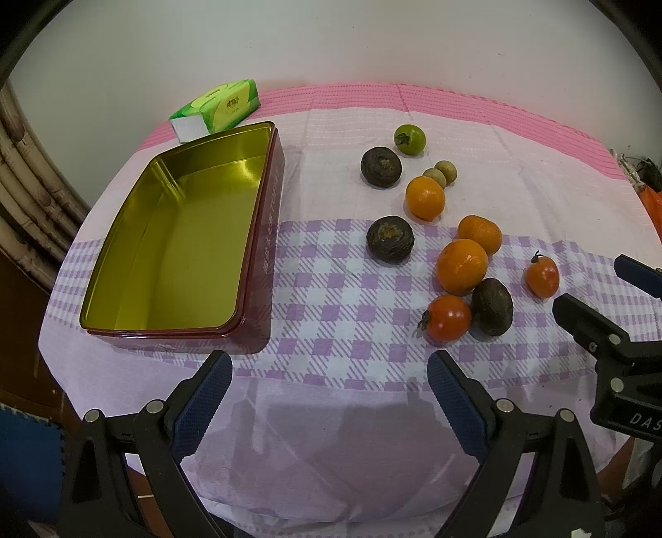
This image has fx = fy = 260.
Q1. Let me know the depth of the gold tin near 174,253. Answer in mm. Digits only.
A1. 221

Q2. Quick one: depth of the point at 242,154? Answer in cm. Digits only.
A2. 27.1

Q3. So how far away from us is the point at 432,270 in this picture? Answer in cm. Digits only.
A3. 18.6

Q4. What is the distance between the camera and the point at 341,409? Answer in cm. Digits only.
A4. 14.5

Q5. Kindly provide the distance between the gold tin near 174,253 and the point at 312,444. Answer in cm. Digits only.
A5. 21.2

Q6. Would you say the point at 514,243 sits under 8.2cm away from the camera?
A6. no

